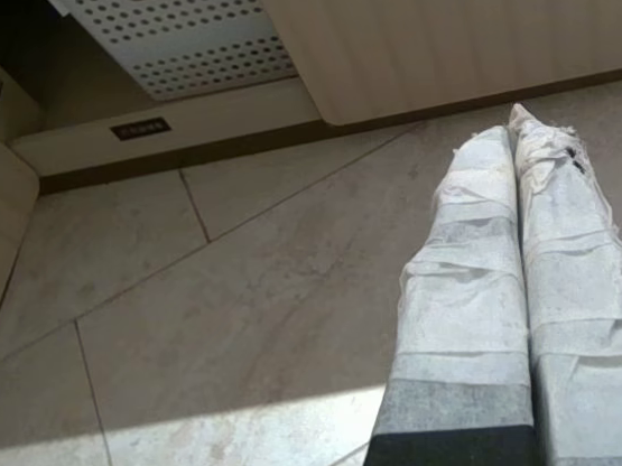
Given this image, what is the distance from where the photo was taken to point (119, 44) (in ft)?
2.917

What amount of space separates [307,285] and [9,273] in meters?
0.371

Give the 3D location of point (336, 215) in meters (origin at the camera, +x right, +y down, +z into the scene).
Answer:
(0.034, -0.021, 0.882)

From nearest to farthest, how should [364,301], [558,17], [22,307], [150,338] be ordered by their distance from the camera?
[558,17], [364,301], [150,338], [22,307]

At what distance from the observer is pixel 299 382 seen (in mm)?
785

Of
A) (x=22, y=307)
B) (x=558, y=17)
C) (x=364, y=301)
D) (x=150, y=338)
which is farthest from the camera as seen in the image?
(x=22, y=307)

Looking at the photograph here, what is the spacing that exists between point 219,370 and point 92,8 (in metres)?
0.425

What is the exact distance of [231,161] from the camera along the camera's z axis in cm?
98.9

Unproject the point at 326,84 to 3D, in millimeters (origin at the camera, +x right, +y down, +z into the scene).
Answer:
(20, -171, 827)

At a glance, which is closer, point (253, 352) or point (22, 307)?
point (253, 352)

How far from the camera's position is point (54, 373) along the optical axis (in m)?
0.910

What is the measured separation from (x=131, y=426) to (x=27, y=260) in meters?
0.305

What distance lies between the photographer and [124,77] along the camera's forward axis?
1.027 m

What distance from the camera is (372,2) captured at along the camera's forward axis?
72.5cm

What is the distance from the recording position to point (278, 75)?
926 mm

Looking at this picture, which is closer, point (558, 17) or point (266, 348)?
point (558, 17)

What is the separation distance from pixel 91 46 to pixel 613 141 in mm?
749

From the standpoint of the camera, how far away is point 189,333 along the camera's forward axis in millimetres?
870

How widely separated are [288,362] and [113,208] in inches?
14.15

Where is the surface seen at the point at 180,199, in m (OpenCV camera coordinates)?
(-0.164, -0.044, 0.983)

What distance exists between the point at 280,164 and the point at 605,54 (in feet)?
1.424

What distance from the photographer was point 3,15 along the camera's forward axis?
3.879ft

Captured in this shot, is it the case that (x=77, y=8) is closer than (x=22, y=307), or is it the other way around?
(x=77, y=8)
